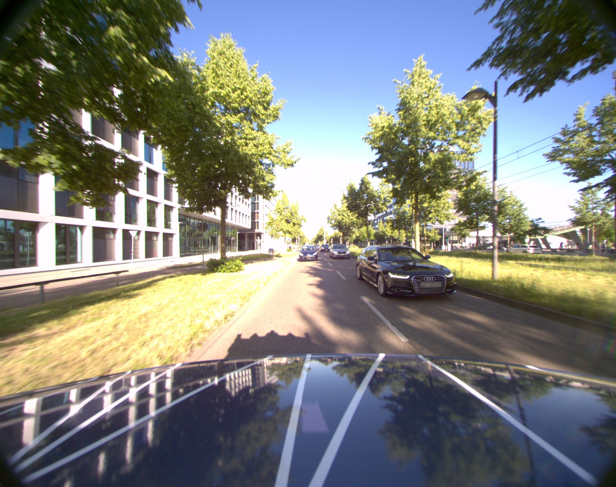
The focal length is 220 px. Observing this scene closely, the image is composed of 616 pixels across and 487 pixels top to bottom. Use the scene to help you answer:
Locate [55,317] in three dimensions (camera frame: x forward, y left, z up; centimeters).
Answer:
(500, 586, -166)

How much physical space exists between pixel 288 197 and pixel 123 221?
90.4ft

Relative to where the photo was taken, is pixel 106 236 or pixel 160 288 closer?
pixel 160 288

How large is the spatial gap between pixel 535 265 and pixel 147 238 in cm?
3310

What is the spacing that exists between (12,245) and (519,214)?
50.1 meters

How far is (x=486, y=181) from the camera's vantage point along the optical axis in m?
22.1

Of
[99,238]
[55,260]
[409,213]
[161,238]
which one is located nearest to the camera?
[55,260]

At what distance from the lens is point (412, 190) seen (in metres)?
10.9

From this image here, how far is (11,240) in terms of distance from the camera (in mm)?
12625

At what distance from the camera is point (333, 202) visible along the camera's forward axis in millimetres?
42199

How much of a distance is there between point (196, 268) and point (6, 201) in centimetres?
1064

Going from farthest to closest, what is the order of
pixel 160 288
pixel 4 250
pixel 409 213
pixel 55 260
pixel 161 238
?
pixel 409 213 → pixel 161 238 → pixel 55 260 → pixel 4 250 → pixel 160 288

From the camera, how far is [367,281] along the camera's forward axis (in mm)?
7569

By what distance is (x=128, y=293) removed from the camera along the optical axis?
717 centimetres

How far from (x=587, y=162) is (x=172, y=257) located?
3732cm

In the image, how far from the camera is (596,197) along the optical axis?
73.7 feet

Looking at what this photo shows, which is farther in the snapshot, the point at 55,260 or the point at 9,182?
the point at 55,260

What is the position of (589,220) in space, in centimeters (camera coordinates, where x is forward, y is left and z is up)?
(2144, -2780, 255)

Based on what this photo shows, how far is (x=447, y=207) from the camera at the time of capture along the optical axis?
30.4m

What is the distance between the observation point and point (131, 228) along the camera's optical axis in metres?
20.7

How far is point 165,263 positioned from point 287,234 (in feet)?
69.4

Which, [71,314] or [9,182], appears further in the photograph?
[9,182]

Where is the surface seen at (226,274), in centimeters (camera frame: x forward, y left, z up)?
(1156, 442, -154)
